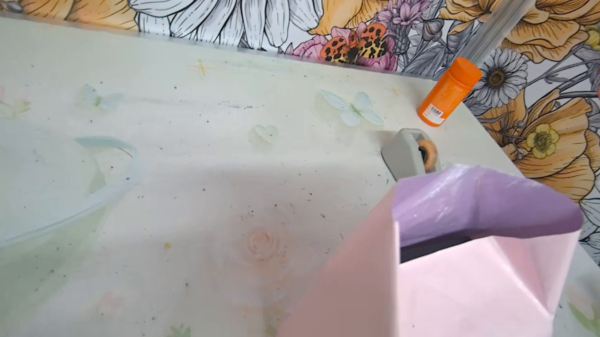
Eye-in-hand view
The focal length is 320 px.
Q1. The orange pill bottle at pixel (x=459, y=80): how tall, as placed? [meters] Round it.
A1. 0.11

